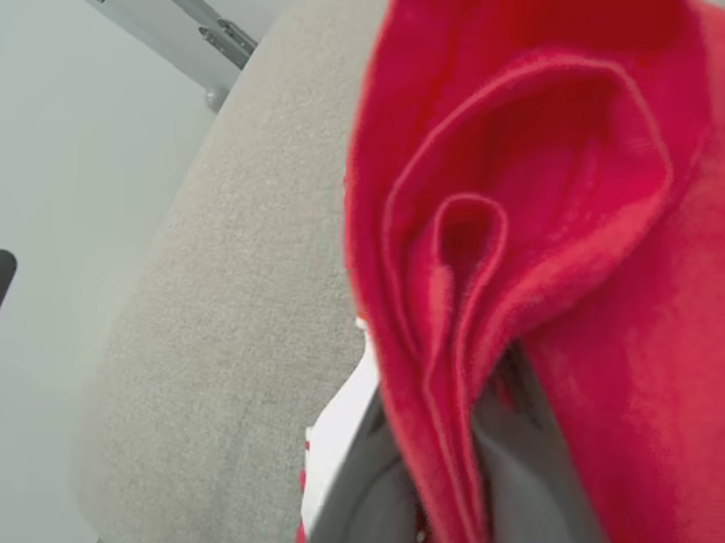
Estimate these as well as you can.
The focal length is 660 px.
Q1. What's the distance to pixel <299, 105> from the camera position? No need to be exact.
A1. 45 cm

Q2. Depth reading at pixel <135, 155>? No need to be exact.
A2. 101 cm

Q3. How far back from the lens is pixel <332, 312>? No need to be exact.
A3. 31 cm

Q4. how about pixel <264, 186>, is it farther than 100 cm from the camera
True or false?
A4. false

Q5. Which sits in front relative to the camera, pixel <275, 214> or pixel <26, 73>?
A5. pixel <275, 214>

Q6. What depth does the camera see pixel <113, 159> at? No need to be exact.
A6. 99 cm

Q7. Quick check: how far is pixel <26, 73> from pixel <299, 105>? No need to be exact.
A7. 63 cm

